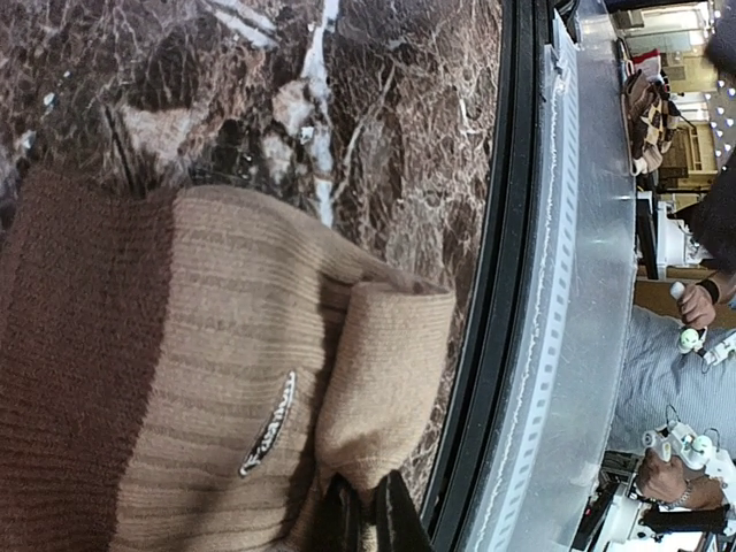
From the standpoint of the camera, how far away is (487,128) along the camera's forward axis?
0.523ft

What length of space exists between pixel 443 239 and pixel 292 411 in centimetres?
8.0

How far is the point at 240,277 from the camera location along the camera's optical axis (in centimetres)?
7.7

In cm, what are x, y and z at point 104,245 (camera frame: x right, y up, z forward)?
(-4.7, 0.6, 6.3)

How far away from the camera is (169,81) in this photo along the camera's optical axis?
68 millimetres

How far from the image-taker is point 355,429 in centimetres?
9.7

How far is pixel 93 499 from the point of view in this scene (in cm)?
5.8

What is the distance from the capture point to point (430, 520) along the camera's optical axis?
150 millimetres

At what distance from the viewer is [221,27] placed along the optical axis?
7.5cm

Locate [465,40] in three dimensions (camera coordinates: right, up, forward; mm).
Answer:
(47, 103, 147)

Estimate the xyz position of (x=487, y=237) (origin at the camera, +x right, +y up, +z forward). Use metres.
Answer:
(0.054, 0.017, 0.160)

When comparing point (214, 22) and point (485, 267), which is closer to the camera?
point (214, 22)

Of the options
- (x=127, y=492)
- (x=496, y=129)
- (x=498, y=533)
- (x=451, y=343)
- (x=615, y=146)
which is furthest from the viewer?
(x=615, y=146)

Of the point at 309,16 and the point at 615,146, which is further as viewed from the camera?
the point at 615,146

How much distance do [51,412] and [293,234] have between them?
0.06 m

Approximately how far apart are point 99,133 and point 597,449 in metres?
0.61

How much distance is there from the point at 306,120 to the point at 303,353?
5.8 cm

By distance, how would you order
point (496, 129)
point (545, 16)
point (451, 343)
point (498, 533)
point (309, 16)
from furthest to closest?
point (545, 16) → point (498, 533) → point (496, 129) → point (451, 343) → point (309, 16)

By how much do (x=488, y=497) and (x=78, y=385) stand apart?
198 millimetres

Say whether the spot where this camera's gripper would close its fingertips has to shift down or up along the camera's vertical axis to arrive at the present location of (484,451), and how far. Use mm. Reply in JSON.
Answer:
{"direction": "down", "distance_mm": 32}

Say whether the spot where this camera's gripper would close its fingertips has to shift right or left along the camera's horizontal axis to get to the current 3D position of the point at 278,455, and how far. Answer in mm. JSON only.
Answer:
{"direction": "left", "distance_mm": 22}

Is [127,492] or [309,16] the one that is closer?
[127,492]

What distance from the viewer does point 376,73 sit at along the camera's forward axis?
111 mm

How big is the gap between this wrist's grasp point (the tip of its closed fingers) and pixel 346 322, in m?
0.04

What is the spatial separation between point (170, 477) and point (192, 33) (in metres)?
0.10

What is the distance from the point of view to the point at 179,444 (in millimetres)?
70

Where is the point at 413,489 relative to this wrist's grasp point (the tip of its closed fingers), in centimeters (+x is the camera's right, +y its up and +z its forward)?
(1.9, -2.8, 4.4)
